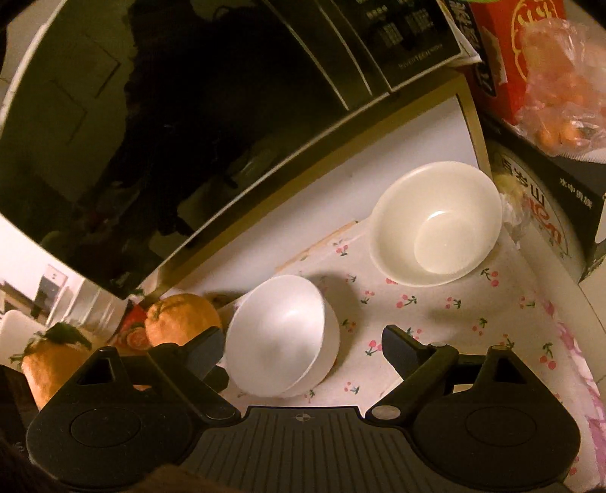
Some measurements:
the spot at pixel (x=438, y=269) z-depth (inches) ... 8.5
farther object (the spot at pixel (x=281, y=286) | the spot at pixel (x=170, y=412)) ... spot at pixel (x=281, y=286)
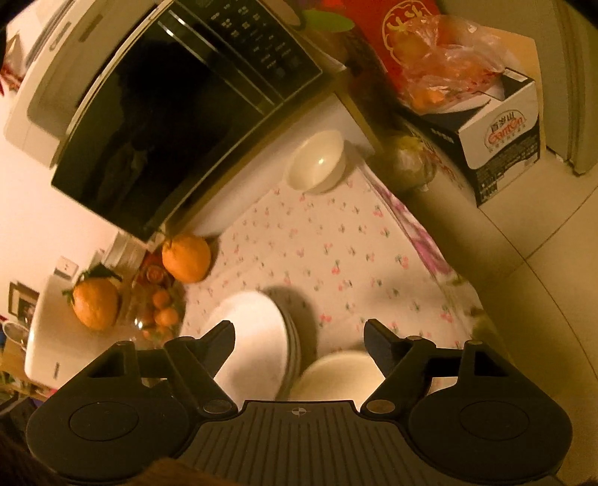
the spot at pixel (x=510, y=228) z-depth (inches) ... 18.6
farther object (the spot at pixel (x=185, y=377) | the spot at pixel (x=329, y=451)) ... spot at pixel (x=185, y=377)
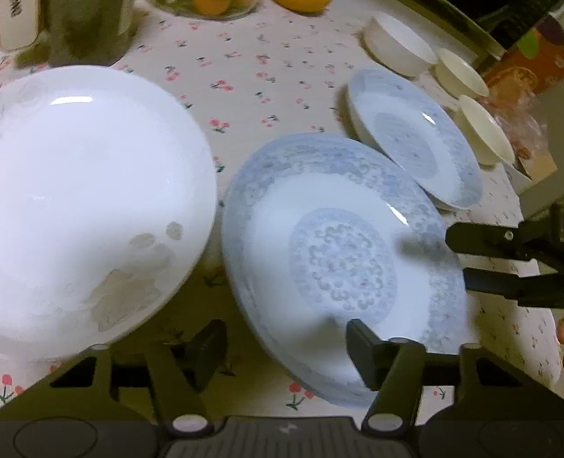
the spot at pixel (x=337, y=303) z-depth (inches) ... 7.3
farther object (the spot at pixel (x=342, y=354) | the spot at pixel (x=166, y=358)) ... spot at pixel (x=342, y=354)
